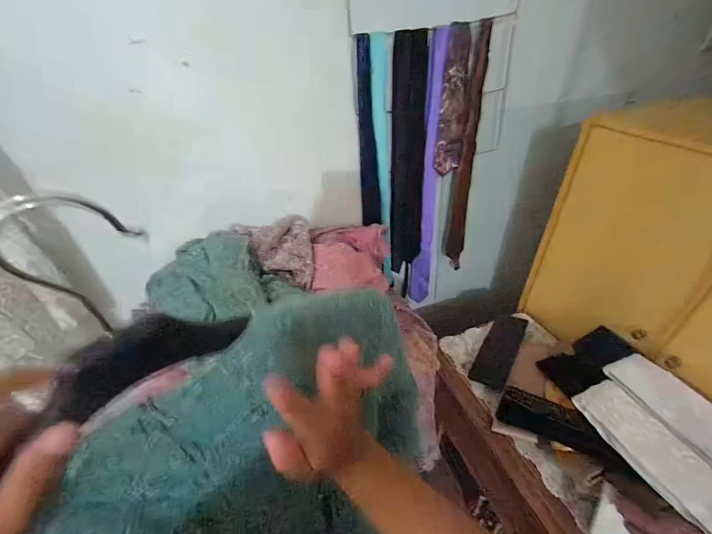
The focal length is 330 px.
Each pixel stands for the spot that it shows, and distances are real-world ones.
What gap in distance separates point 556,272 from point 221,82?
113.5cm

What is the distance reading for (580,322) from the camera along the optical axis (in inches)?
38.74

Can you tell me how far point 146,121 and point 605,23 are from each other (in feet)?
4.044

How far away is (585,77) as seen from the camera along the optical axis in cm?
96.8

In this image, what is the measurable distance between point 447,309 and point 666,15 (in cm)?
98.0

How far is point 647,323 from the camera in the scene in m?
0.826

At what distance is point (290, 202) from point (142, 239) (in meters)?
0.413

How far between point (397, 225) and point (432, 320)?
474mm

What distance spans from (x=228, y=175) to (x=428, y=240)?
655mm

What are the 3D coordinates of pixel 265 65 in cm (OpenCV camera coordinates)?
(-25.9, -57.6, 93.3)

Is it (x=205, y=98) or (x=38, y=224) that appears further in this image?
(x=205, y=98)

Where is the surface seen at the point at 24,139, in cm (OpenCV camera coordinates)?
(-63.9, -24.6, 62.9)

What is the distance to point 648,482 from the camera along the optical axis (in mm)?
557

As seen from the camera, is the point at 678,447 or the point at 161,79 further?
the point at 161,79

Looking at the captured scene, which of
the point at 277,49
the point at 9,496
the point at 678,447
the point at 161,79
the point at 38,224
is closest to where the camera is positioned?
the point at 9,496

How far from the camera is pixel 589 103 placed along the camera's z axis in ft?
3.246

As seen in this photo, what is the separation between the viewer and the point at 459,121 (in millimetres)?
868

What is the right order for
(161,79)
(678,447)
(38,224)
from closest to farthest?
(678,447)
(38,224)
(161,79)

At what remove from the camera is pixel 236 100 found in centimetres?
92.8

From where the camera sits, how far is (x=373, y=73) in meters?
0.756

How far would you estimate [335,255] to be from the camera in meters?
0.837

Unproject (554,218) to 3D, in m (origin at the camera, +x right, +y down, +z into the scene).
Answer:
(0.601, -0.147, 0.988)

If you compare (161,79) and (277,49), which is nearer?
(161,79)
